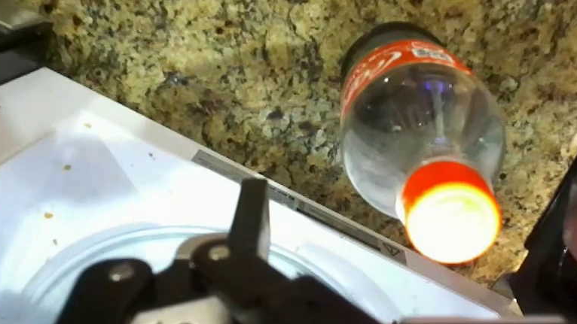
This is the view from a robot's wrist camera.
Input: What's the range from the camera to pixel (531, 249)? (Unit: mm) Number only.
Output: 381
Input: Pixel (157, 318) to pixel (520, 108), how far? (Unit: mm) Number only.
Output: 333
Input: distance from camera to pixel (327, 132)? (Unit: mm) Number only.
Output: 397
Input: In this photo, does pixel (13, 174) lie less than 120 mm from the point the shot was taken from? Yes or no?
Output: no
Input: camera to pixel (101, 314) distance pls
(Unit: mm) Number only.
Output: 98
